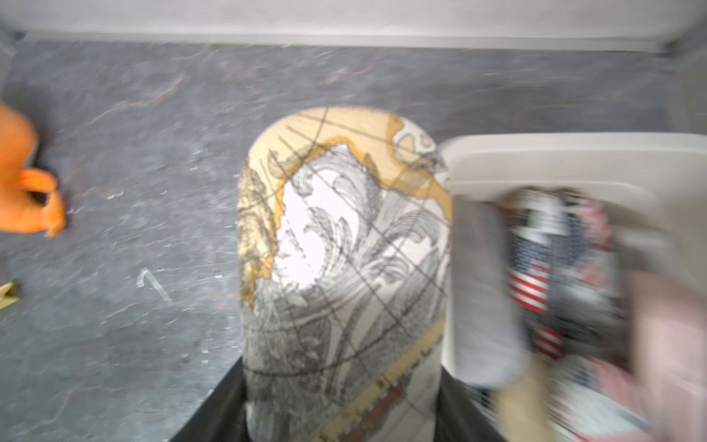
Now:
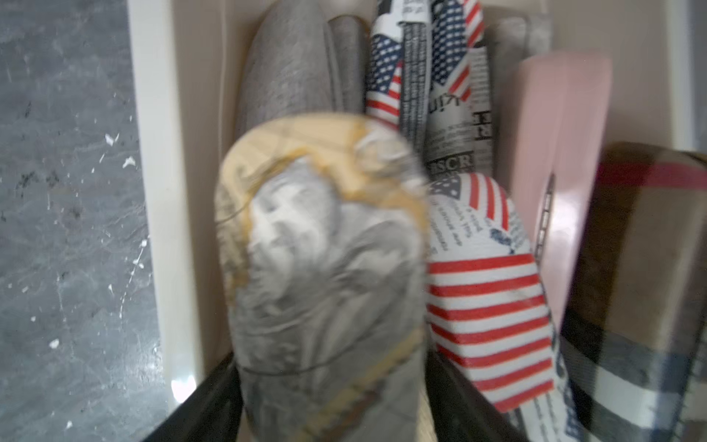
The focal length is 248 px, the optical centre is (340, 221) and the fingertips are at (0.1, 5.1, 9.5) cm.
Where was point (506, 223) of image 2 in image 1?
[635, 407]
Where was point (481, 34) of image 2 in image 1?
[611, 244]
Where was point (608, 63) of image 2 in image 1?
out of view
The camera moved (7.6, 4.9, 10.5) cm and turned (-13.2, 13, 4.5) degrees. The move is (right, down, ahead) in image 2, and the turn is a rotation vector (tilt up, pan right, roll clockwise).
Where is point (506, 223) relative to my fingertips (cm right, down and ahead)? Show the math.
Match in image 1: (635, 407)
Lens distortion: small, but non-square pixels can throw off triangulation
Depth ~ 9.2 cm
Right of the camera = (x - centre x) * depth / focal length = (506 - 340) * 9.2 / 248 = 6.2 cm
Down from the camera = (y - centre y) * depth / focal length = (223 - 221) * 9.2 / 248 = 0.1 cm
Offset = (right, down, depth) - fingertips = (6.2, 0.1, 9.2) - (0.1, 5.1, 9.5) = (6.1, -5.0, -0.3) cm
Between the fingers? no
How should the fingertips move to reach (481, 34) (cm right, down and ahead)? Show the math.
Match in image 1: (611, 244)
Lens distortion: small, but non-square pixels can throw off triangulation
Depth ~ 14.4 cm
Right of the camera ~ 8.2 cm
Down from the camera ~ -10.2 cm
Offset = (right, down, depth) - fingertips = (8.2, -10.2, 14.4) - (0.1, 5.1, 9.5) = (8.1, -15.3, 4.9) cm
Between the fingers? no
